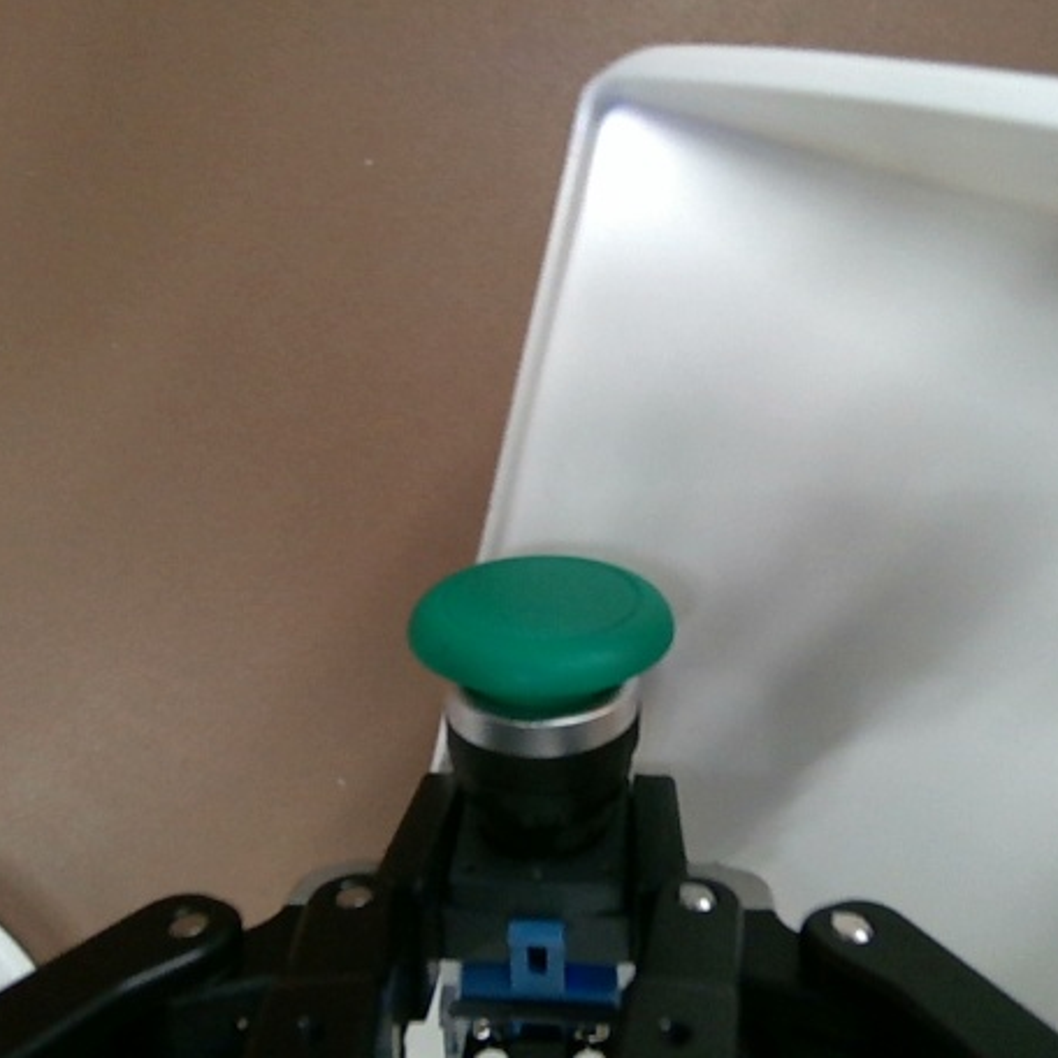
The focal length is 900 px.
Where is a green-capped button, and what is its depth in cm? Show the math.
Position in the image: (537, 634)
Edge pixels: (409, 635), (671, 635)
Apparent size = 671 - 409 = 262 px
Actual size ≈ 4.2 cm
Depth = focal length · actual size / apparent size = 900 · 4.2 / 262 = 14.4 cm
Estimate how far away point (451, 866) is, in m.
0.14
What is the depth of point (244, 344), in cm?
23.9
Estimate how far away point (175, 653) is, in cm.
26.6
